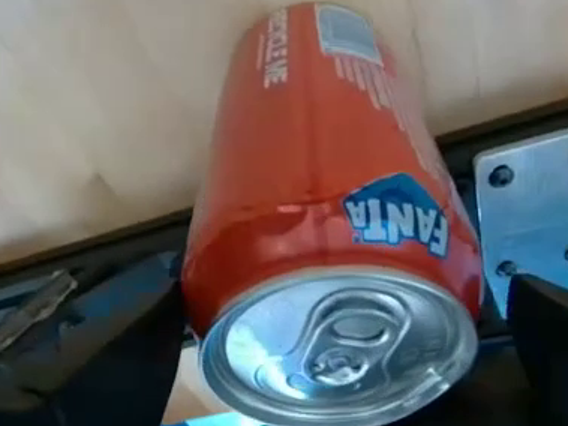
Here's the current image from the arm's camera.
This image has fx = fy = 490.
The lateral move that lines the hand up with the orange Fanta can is 0.5 cm left.
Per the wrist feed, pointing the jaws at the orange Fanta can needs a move up.
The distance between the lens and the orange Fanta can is 8.3 cm.
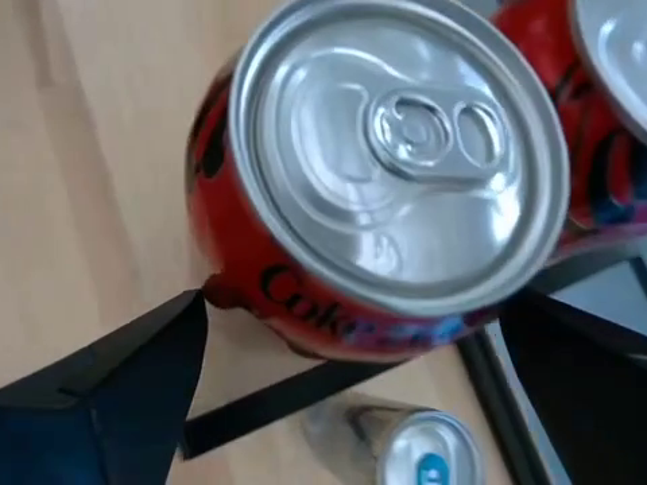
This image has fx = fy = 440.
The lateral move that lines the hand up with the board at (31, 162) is 21.0 cm left.
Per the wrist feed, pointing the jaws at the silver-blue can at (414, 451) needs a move down.
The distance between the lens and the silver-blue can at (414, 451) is 19.1 cm.
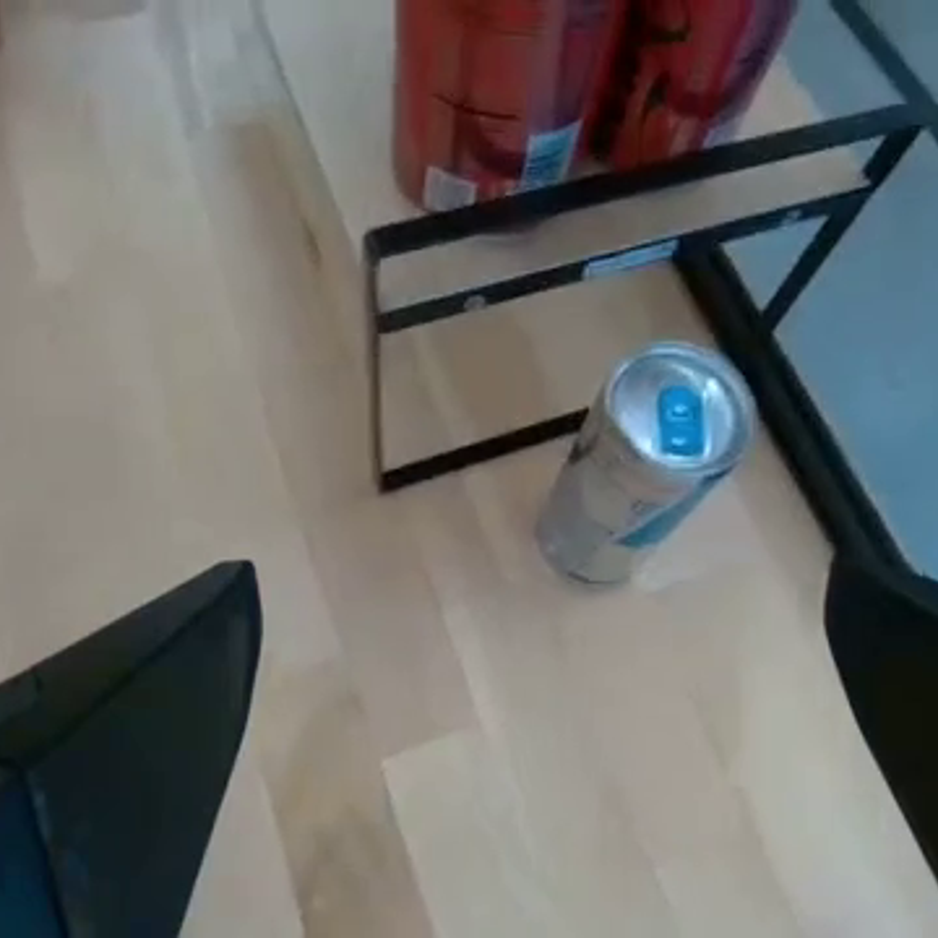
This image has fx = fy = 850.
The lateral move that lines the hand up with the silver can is 5.2 cm right.
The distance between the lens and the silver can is 28.8 cm.
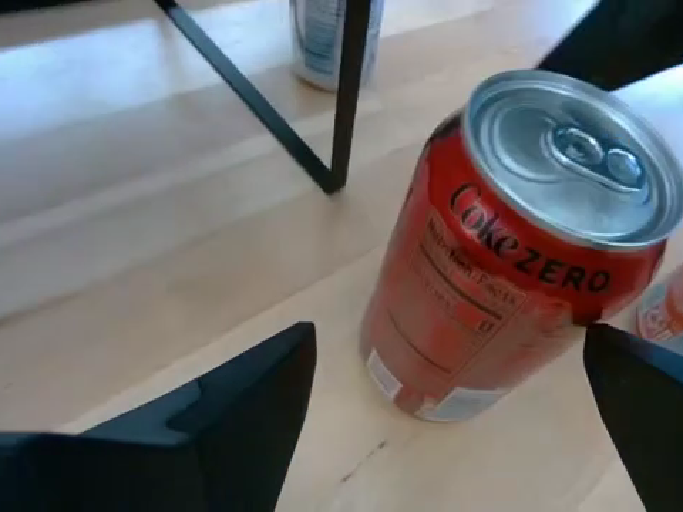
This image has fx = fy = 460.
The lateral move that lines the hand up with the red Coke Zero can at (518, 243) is 1.2 cm right.
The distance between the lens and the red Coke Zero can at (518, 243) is 9.0 cm.
